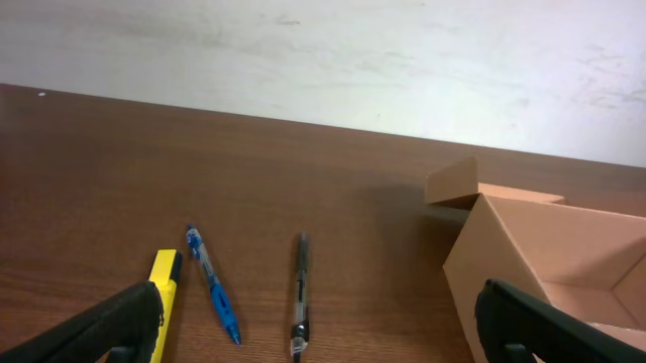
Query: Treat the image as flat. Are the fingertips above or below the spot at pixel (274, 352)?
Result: above
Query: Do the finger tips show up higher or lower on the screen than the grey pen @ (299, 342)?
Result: higher
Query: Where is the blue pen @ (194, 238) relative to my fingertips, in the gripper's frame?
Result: left by 12.9 cm, down by 12.1 cm and forward by 19.5 cm
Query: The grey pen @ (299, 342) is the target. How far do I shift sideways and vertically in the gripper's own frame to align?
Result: left by 1.9 cm and down by 15.0 cm
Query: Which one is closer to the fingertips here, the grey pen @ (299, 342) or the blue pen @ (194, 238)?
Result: grey pen
